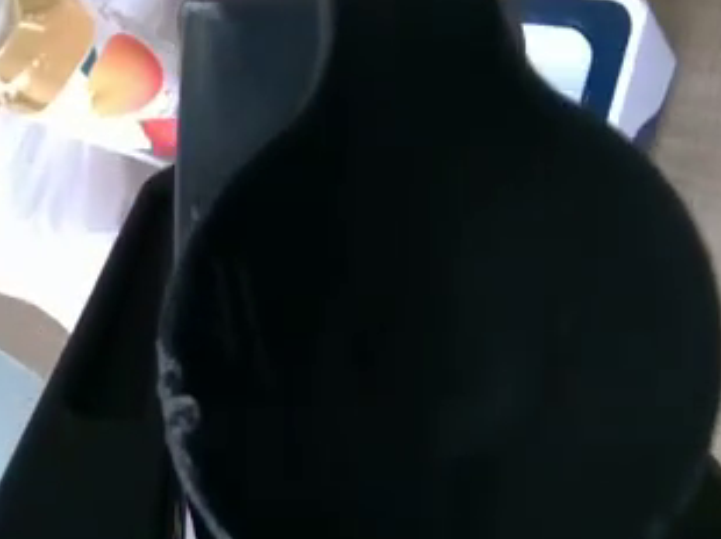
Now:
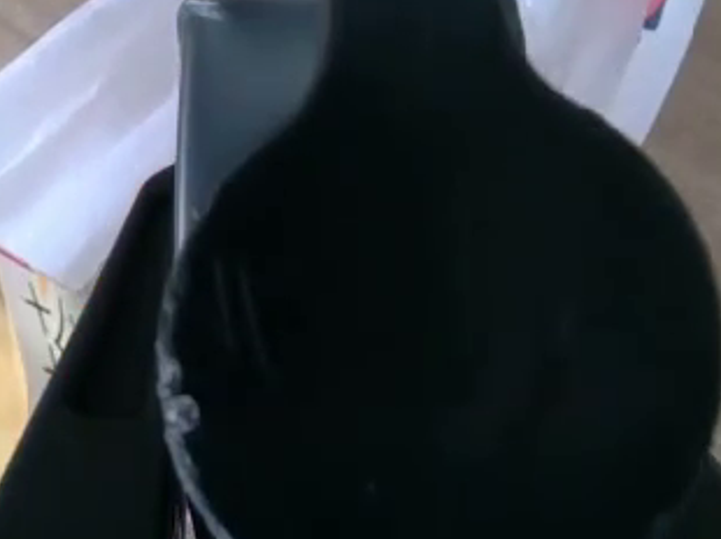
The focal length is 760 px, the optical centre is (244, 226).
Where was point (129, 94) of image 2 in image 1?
out of view
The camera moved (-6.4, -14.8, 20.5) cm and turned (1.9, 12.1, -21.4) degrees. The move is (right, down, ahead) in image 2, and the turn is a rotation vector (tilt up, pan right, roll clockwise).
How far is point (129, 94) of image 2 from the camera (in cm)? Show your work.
Match in image 1: out of view, so can't triangulate
Estimated depth: about 27.1 cm
